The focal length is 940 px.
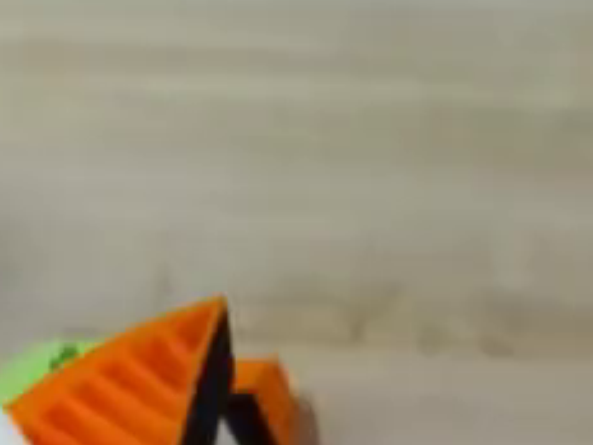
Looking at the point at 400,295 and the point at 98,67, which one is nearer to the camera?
the point at 400,295

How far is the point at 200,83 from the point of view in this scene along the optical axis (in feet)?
2.057

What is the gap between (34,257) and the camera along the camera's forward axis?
0.557 m

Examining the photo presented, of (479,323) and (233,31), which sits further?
(233,31)

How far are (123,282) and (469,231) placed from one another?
19.3 centimetres

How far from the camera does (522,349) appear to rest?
469 mm

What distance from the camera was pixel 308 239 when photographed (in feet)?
1.752

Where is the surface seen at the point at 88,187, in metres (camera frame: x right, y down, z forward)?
(-0.121, -0.020, 0.583)

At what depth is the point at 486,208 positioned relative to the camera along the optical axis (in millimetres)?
527

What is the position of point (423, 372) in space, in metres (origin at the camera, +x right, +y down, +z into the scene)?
(0.064, 0.076, 0.470)

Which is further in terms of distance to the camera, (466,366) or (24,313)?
(24,313)

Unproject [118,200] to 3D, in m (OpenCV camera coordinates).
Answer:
(-0.102, -0.012, 0.574)

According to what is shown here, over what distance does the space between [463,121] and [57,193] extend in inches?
9.71

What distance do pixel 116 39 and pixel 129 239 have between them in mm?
174

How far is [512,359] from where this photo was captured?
465 millimetres

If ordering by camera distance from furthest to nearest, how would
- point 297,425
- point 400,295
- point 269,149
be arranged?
point 269,149 → point 400,295 → point 297,425

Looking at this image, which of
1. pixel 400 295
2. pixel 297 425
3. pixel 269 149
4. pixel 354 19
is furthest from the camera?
pixel 354 19

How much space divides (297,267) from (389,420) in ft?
0.355

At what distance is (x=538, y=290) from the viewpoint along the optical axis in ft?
1.602

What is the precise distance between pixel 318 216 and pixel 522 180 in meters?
0.121

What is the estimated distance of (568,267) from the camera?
49.4 cm

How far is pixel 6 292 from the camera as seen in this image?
54.5cm

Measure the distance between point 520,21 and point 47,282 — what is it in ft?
1.113
